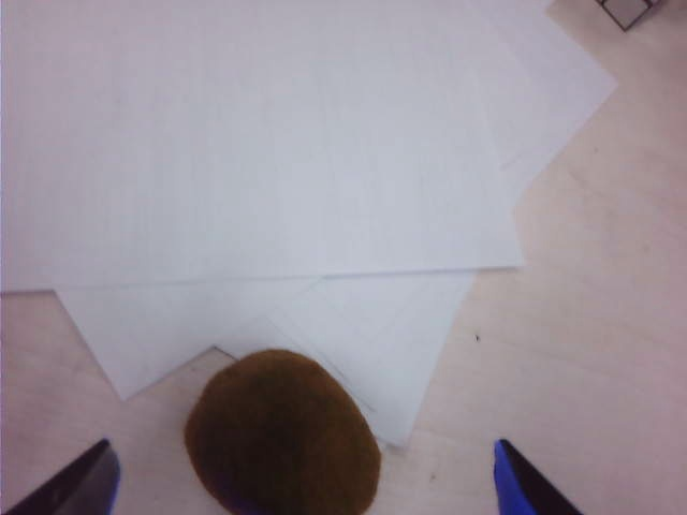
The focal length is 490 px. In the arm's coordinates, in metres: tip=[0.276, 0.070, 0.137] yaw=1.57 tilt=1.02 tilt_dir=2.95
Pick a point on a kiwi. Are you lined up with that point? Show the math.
Kiwi: pixel (281, 433)
Going straight down, the gripper lands at: (259, 459)
Error right in the picture ~ 0.006 m
Error up in the picture ~ 0.008 m
Picture right, in the arm's axes = (cos(yaw), sin(yaw)) = (cos(1.57), sin(1.57)) = (0.001, 1.000)
Picture up, in the arm's axes = (-sin(yaw), cos(yaw)) = (-1.000, 0.001)
Move = error right * picture right + error up * picture up = 0.006 * (0.001, 1.000) + 0.008 * (-1.000, 0.001) = (-0.008, 0.006) m
Target = tip + move = (0.276, 0.070) + (-0.008, 0.006) = (0.268, 0.076) m
Length of the move = sqrt((-0.008)**2 + 0.006**2) = 0.010 m
Lined up (within 0.02 m)? 0.010 < 0.02, so yes
